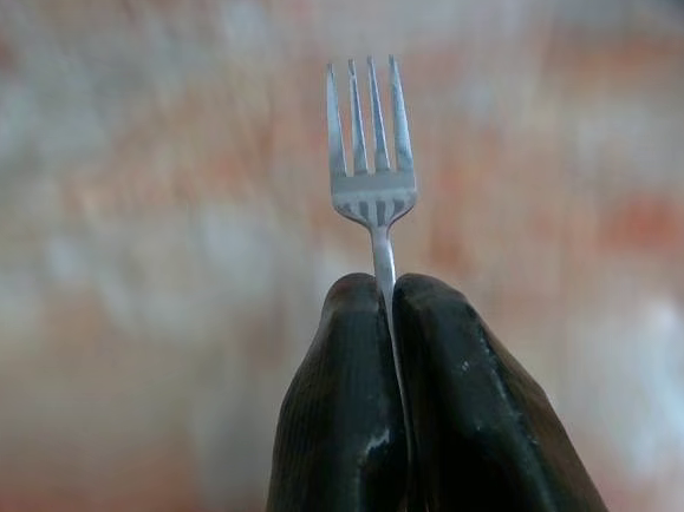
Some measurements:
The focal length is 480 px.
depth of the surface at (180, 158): 233 mm
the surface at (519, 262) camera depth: 176 mm
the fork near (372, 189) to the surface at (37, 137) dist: 214 mm
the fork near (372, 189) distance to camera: 123 mm
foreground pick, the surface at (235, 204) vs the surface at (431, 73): the surface at (235, 204)
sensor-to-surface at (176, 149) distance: 239 mm
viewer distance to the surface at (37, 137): 249 mm
